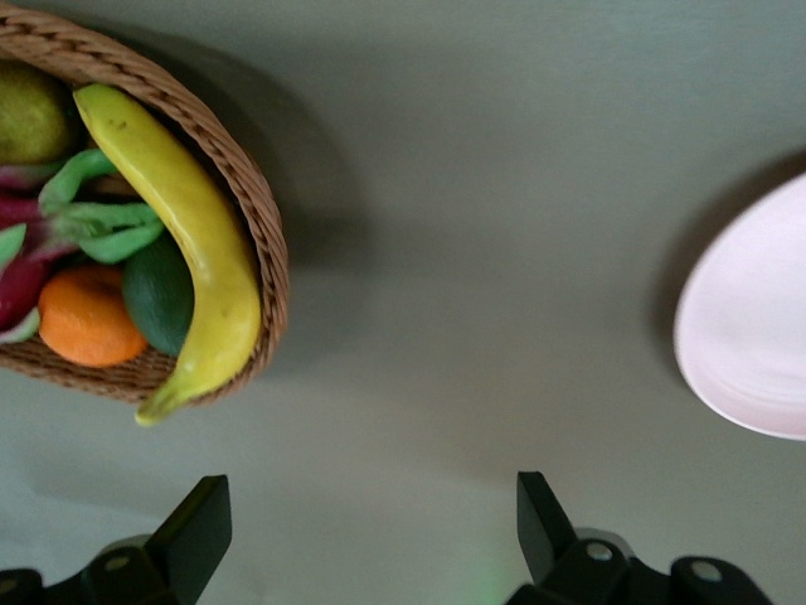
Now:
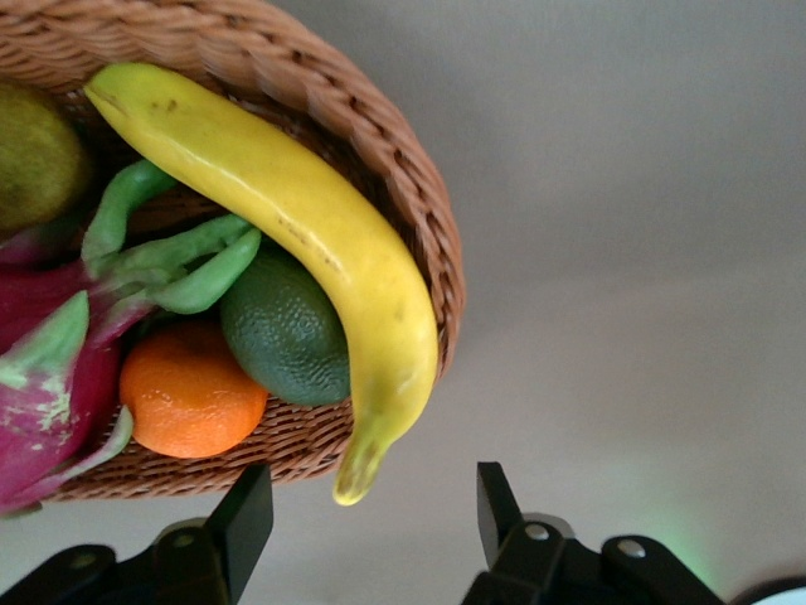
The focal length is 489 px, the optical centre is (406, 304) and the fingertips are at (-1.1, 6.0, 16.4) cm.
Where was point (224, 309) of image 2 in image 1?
[126, 267]
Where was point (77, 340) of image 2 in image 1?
[10, 254]
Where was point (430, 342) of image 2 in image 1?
[245, 338]
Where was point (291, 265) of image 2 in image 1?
[178, 253]
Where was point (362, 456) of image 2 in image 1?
[165, 396]
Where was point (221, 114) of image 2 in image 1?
[154, 139]
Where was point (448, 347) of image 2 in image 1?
[269, 348]
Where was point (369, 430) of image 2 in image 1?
[176, 381]
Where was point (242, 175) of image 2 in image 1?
[154, 185]
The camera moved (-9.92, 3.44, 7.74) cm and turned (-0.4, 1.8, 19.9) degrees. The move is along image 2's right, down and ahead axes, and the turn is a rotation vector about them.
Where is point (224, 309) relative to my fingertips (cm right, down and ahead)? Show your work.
Match in image 1: (126, 267)
Lens distortion: small
Without the rotation = (126, 267) rotated by (0.4, -1.8, -19.9) degrees = (109, 365)
Shift in x = 109 - 224 = -115 px
Pixels from centre = 109 - 406 = -297 px
Depth = (focal length · move right - pixels from centre · move ahead) / shift = (489 · (-9.92) - (-297) · 7.74) / (-115) = (-4850.88 - (-2298.78)) / (-115) = -2552.1 / (-115) = 22.2 cm
Right of the camera = (x - centre x) · depth / focal length = (224 - 406) · 22.2 / 489 = -8.3 cm
Down from the camera = (y - centre y) · depth / focal length = (309 - 304) · 22.2 / 489 = 0.2 cm
From the fingertips = (right, down, depth) - fingertips = (-8.3, 0.2, 22.2) - (-1.1, 6.0, 16.4) = (-7.2, -5.8, 5.8) cm
If I closed now, would that point be between the fingertips? no
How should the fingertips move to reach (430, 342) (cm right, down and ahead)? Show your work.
Match in image 1: (245, 338)
Lens distortion: small
Without the rotation = (245, 338) rotated by (0.4, -1.8, -19.9) degrees = (249, 391)
Shift in x = 249 - 430 = -181 px
Pixels from centre = 249 - 406 = -157 px
Depth = (focal length · move right - pixels from centre · move ahead) / shift = (489 · (-9.92) - (-157) · 7.74) / (-181) = (-4850.88 - (-1215.18)) / (-181) = -3635.7 / (-181) = 20.1 cm
Right of the camera = (x - centre x) · depth / focal length = (430 - 406) · 20.1 / 489 = 1.0 cm
Down from the camera = (y - centre y) · depth / focal length = (342 - 304) · 20.1 / 489 = 1.6 cm
From the fingertips = (right, down, depth) - fingertips = (1.0, 1.6, 20.1) - (-1.1, 6.0, 16.4) = (2.1, -4.4, 3.7) cm
If I closed now, would that point be between the fingertips? no
